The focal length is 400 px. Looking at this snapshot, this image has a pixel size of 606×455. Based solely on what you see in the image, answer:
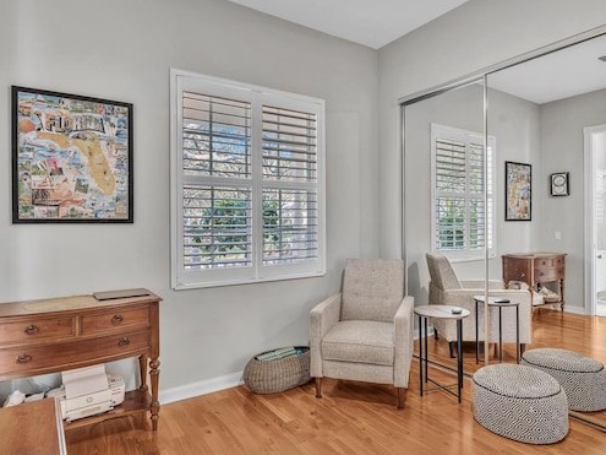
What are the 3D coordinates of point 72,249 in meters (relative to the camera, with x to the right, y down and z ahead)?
(-1.40, 0.13, 2.48)

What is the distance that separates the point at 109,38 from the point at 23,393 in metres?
2.19

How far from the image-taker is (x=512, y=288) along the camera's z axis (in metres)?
2.93

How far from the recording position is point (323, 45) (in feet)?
11.7

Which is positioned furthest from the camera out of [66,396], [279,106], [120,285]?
[279,106]

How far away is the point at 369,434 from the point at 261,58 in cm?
278

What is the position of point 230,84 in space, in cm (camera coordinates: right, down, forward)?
(-54, -108, 305)

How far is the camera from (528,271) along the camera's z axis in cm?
283

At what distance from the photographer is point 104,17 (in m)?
2.58

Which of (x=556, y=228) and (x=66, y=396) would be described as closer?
(x=66, y=396)

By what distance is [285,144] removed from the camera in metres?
3.32

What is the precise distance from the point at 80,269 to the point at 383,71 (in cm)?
308

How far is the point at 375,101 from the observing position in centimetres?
391

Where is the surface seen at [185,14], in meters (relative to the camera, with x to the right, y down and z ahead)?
(-0.83, -1.51, 2.87)

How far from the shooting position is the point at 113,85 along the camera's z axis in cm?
261

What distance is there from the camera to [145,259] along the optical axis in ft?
8.94

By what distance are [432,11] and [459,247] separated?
6.20ft

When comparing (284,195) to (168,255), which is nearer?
(168,255)

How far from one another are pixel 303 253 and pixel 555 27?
7.72ft

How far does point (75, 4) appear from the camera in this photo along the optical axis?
2494 mm

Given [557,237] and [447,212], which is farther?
[447,212]

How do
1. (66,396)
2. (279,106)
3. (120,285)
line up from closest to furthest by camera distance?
(66,396)
(120,285)
(279,106)

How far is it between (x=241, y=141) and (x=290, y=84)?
0.70 metres
